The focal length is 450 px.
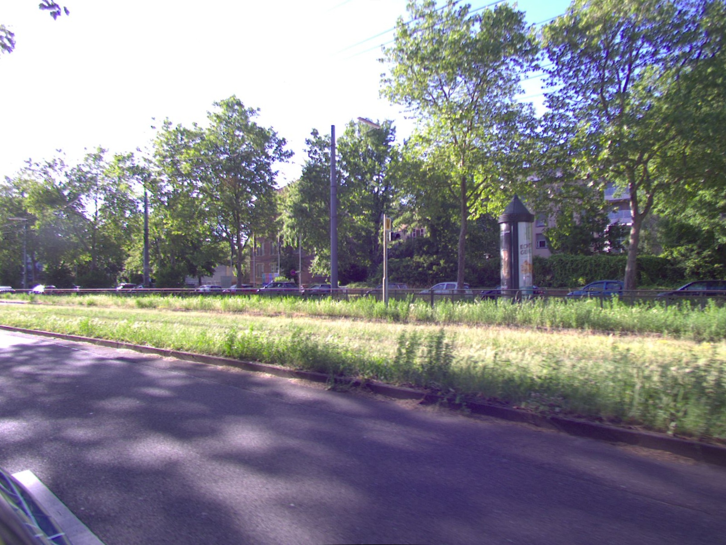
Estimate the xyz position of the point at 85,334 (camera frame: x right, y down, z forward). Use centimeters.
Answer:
(-689, 150, 1150)

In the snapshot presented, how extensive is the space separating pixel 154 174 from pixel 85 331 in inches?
1366

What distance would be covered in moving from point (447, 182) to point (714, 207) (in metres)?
21.0

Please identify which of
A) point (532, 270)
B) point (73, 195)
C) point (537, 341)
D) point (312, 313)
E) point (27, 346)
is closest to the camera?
point (537, 341)

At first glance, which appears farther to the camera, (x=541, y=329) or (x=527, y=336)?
(x=541, y=329)

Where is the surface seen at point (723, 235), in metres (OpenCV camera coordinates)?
(26.35, -2.63, 32.22)

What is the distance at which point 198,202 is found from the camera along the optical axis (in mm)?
42184

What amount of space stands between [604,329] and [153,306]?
804 inches

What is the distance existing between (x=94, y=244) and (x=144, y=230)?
5911 millimetres

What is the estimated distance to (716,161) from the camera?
62.9ft

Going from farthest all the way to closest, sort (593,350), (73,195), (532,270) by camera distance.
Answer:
(73,195), (532,270), (593,350)

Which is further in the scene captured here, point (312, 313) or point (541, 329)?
point (312, 313)

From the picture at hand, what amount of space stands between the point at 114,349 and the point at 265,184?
3057 cm

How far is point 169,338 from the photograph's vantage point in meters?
9.31

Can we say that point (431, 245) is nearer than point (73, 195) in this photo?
Yes

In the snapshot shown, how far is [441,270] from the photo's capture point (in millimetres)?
42087

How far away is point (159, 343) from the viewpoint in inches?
373

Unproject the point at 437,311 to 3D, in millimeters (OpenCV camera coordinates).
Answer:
(2229, 1133, 13403)

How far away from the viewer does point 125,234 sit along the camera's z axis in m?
54.5

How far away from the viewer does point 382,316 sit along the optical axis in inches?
555

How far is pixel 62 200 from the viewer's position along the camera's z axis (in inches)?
2087

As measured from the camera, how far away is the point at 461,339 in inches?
357

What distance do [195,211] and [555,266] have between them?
30.5 m
